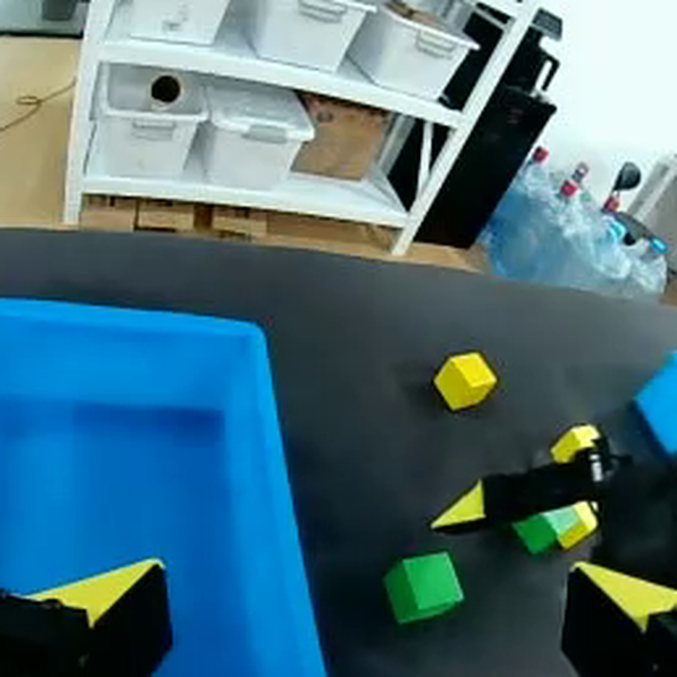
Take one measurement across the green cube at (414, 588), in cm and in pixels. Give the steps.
Real size ≈ 3.9 cm
Edge pixels: (388, 598), (455, 575)
Size in pixels = √((455 − 388)² + (598 − 575)²) = 71 px
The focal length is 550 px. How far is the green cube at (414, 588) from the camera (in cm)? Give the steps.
Depth = focal length × real size / size in pixels = 550 × 3.9 / 71 = 30.2 cm
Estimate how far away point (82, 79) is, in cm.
109.2
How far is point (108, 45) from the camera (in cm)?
104.5
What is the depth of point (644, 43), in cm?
194.9
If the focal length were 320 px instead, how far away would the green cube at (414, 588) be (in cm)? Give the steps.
Depth = focal length × real size / size in pixels = 320 × 3.9 / 71 = 17.6 cm
